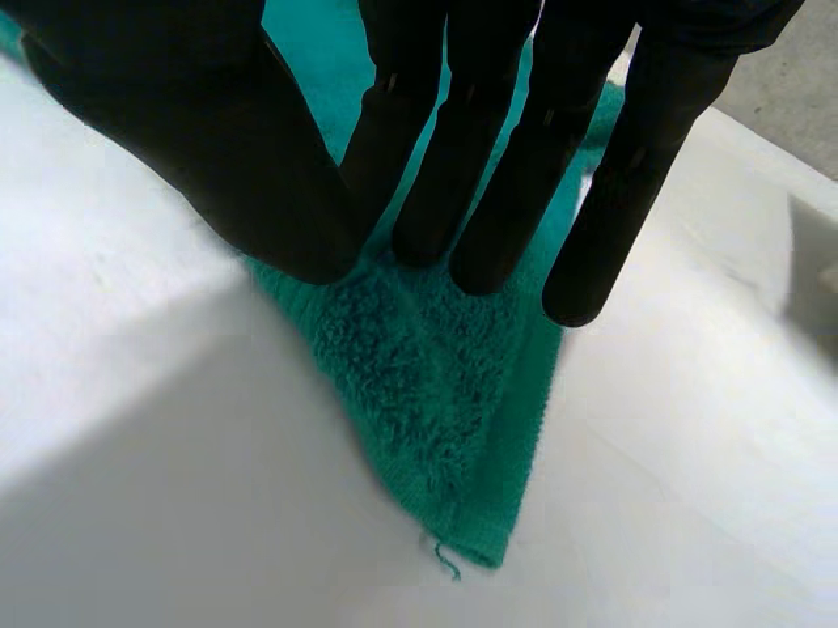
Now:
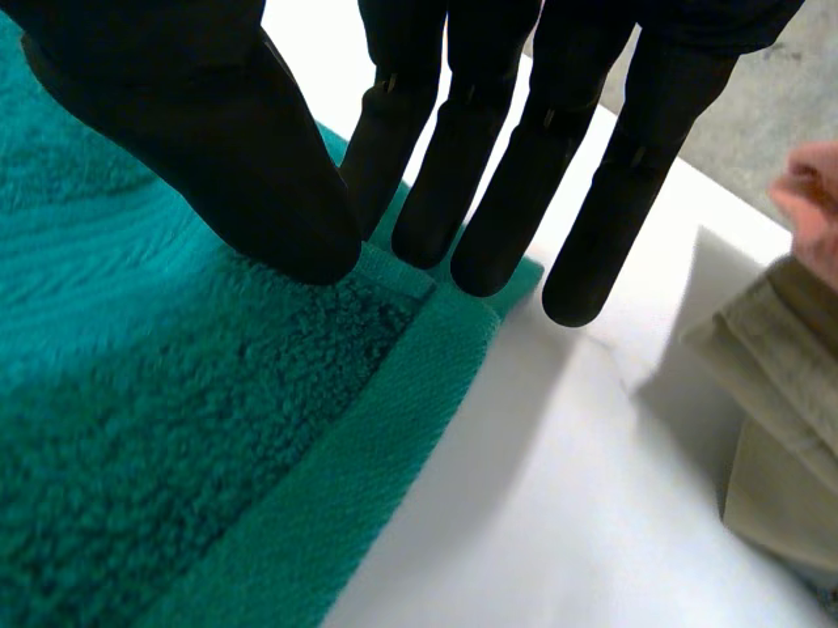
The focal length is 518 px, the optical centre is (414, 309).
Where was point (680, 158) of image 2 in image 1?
[754, 133]
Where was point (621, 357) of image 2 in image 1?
[765, 292]
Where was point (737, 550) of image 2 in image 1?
out of view
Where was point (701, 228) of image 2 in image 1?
[789, 195]
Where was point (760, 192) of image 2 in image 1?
[830, 161]
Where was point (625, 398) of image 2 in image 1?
[771, 318]
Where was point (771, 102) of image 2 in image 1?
out of view
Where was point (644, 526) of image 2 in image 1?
[811, 391]
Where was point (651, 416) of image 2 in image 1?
[795, 330]
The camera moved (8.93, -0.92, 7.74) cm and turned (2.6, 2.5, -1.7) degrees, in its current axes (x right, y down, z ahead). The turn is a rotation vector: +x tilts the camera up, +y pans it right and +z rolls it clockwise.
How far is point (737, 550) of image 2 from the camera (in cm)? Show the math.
Match in image 1: out of view, so can't triangulate
Depth ≈ 13.9 cm
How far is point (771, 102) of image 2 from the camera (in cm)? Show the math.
Match in image 1: out of view, so can't triangulate
Depth ≈ 43.8 cm
